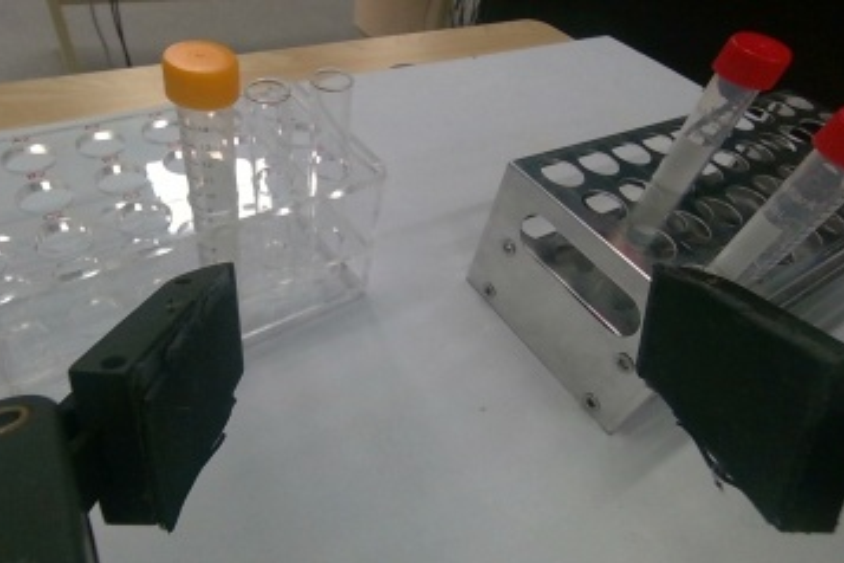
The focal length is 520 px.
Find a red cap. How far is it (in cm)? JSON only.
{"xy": [755, 57], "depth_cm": 17.4}
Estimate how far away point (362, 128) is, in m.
0.36
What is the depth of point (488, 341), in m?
0.24
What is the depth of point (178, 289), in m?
0.09
